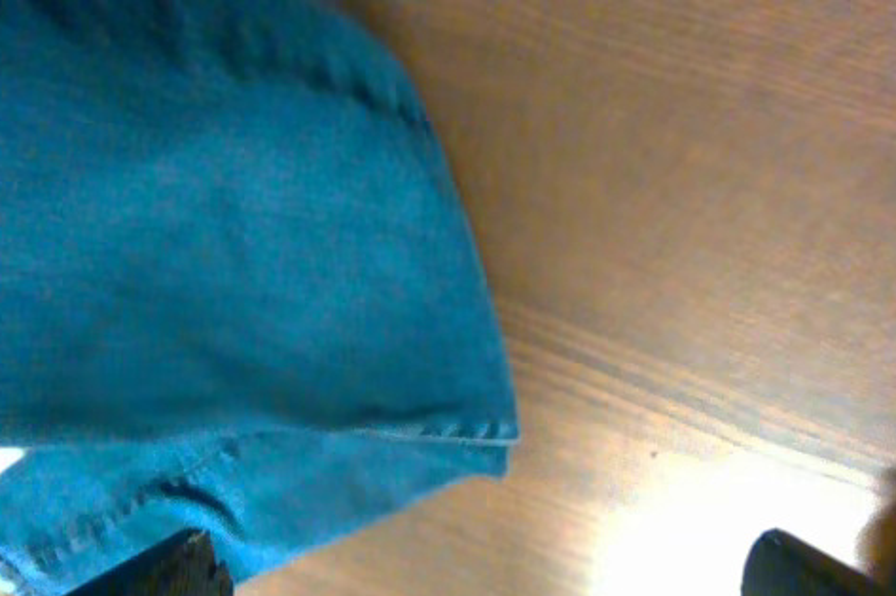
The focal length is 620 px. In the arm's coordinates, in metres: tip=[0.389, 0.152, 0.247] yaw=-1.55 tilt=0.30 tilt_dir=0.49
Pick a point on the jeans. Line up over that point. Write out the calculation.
Jeans: pixel (165, 246)
Where the gripper would land: (546, 327)
Error right in the picture ≈ -0.212 m
Error up in the picture ≈ 0.043 m
Picture right, in the arm's axes = (cos(yaw), sin(yaw)) = (cos(-1.55), sin(-1.55)) = (0.021, -1.000)
Picture up, in the arm's axes = (-sin(yaw), cos(yaw)) = (1.000, 0.021)
Move = error right * picture right + error up * picture up = -0.212 * (0.021, -1.000) + 0.043 * (1.000, 0.021) = (0.039, 0.213) m
Goal = tip + move = (0.389, 0.152) + (0.039, 0.213) = (0.428, 0.365) m
Distance to move = sqrt(0.039^2 + 0.213^2) = 0.217 m
Lined up already (within 0.02 m)? 0.217 >= 0.02, so no
